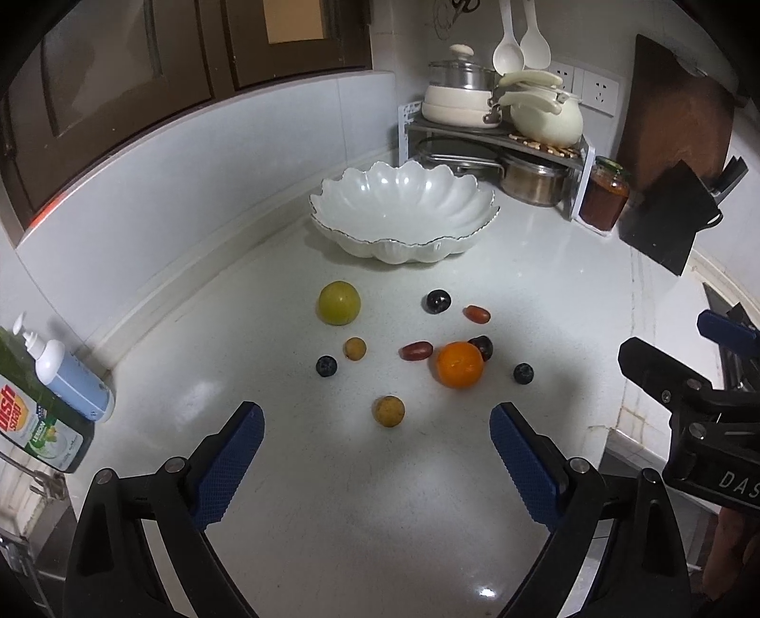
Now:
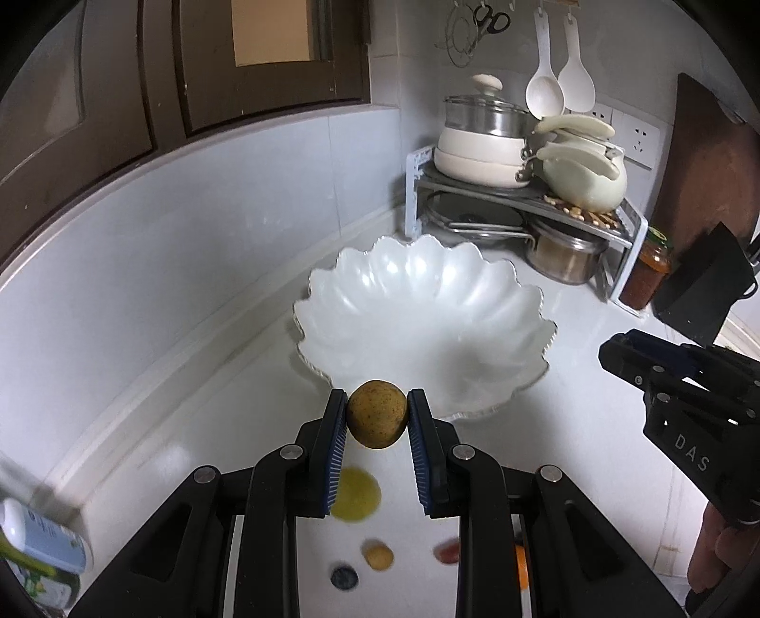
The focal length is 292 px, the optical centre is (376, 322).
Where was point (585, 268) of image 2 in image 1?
[550, 191]
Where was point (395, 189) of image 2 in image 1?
[392, 135]
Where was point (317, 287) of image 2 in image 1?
[327, 190]
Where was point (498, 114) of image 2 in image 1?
[469, 73]
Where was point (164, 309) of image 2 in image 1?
[217, 200]
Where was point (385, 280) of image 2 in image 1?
[379, 190]
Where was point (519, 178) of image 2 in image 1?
[486, 120]
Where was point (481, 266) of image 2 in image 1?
[452, 180]
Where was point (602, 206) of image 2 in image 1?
[559, 141]
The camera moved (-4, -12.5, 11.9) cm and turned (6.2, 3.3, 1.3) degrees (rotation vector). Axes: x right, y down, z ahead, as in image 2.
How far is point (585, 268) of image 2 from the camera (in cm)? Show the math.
In image 1: (550, 191)
Lens distortion: too large to triangulate
Estimated depth ≈ 40.0 cm
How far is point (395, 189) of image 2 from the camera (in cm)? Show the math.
In image 1: (392, 135)
Lens distortion: too large to triangulate
Estimated depth ≈ 52.6 cm
